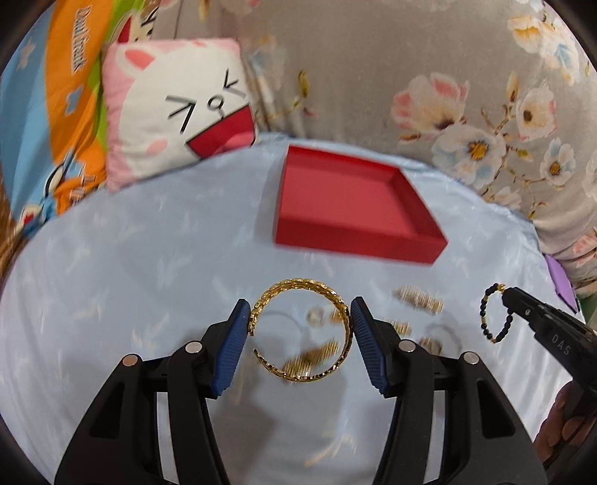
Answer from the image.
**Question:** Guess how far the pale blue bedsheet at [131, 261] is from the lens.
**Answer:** 0.220 meters

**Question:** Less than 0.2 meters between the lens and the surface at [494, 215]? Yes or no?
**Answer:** no

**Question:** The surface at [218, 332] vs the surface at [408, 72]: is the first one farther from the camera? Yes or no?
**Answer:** no

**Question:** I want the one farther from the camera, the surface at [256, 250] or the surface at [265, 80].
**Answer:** the surface at [265, 80]

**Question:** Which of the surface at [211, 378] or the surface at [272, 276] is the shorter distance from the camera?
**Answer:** the surface at [211, 378]

